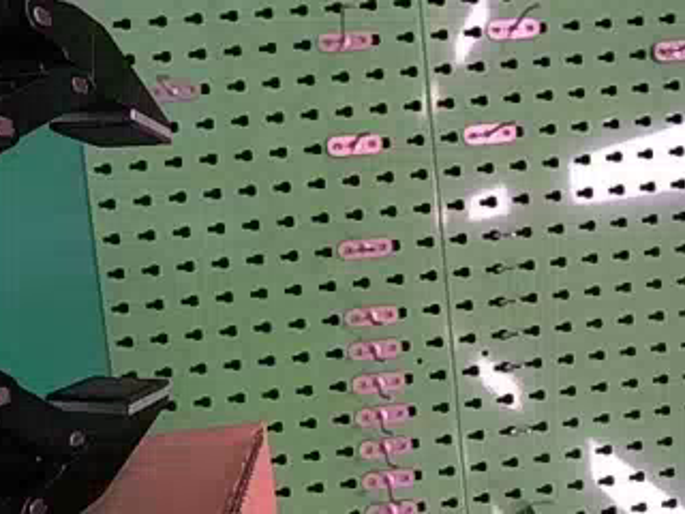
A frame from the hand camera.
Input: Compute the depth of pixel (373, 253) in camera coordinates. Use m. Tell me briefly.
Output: It's about 0.753 metres away.
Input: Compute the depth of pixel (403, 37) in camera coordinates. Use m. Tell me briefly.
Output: It's about 0.778 metres away.
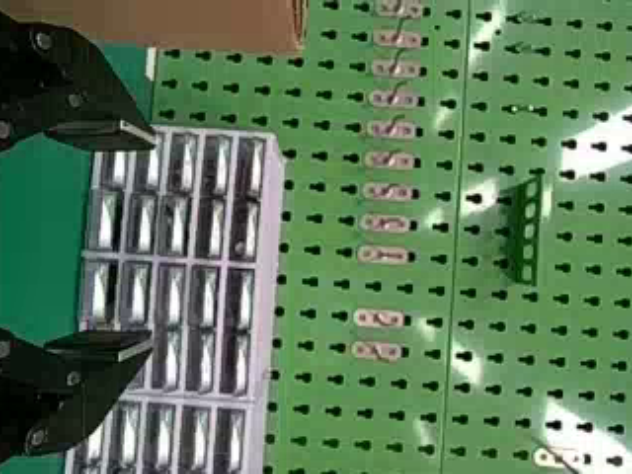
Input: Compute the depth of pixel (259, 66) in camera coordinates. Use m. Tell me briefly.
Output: It's about 0.778 metres away.
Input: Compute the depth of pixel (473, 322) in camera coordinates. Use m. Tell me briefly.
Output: It's about 0.745 metres away.
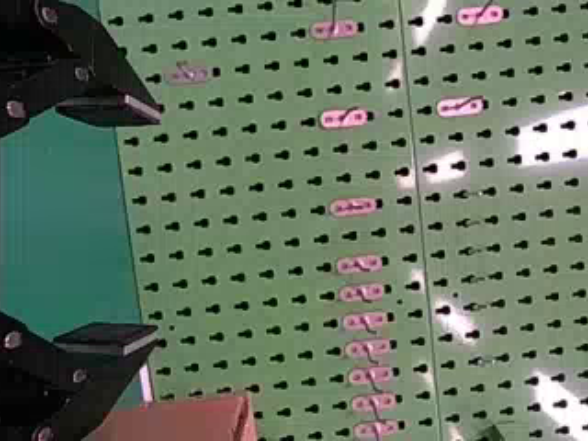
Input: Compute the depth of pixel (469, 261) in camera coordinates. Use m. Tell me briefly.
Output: It's about 0.741 metres away.
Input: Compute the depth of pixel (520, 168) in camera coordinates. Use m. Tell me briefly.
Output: It's about 0.735 metres away.
